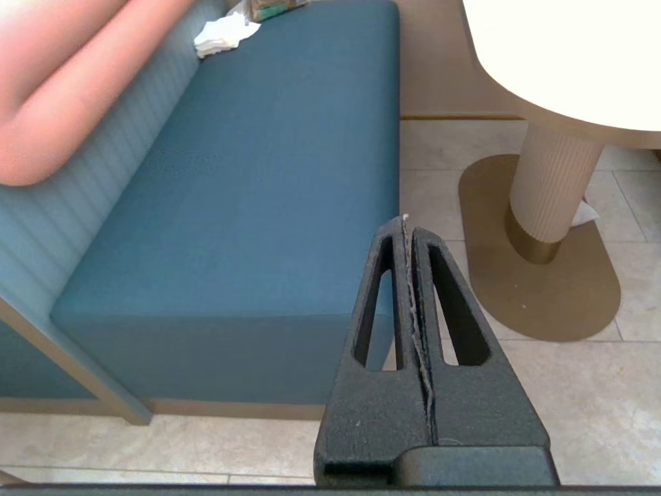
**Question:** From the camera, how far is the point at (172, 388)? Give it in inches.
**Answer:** 31.7 inches

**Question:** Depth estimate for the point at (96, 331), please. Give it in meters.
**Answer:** 0.665 meters

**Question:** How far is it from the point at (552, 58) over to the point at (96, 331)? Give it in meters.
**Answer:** 0.684 meters

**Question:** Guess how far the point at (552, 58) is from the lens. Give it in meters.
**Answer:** 0.474 meters

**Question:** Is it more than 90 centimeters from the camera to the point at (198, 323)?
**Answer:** nope

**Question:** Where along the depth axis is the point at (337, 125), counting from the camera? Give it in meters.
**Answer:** 0.900 meters

